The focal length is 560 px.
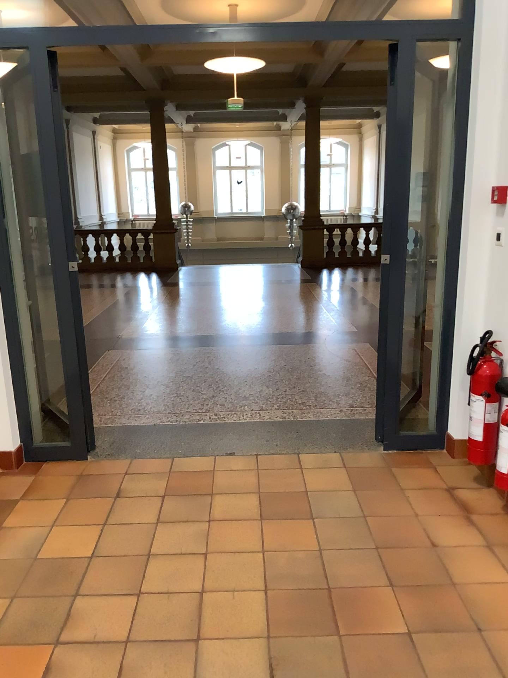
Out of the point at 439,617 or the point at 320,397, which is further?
the point at 320,397

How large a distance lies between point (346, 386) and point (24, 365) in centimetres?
246

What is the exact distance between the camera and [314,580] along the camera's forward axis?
229 centimetres

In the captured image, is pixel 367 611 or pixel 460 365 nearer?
pixel 367 611

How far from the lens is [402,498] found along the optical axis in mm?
2885

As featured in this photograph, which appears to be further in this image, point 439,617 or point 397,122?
point 397,122

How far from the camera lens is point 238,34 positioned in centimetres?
296

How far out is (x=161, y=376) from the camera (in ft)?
15.9

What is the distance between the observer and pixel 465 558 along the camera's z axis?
2.41 meters

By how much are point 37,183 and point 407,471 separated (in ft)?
8.85

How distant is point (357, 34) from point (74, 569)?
2.90 meters

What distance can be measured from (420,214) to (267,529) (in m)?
2.48

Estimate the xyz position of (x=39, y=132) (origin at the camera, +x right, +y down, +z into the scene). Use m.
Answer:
(-1.13, -1.05, 2.97)

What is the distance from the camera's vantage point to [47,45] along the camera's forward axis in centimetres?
287

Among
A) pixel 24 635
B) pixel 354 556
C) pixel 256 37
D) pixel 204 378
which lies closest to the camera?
pixel 24 635

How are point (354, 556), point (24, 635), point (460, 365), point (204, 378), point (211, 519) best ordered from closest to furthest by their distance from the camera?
point (24, 635) < point (354, 556) < point (211, 519) < point (460, 365) < point (204, 378)

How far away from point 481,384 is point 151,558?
1.75 meters

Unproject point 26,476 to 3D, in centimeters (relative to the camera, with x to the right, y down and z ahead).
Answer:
(-127, 81, 316)

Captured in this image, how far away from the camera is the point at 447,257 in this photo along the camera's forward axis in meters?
3.17

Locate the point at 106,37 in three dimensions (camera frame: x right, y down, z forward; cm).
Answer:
(-76, -153, 292)

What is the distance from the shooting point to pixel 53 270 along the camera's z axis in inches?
123

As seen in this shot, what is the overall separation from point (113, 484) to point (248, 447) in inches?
33.9

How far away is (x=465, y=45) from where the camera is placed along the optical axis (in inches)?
112
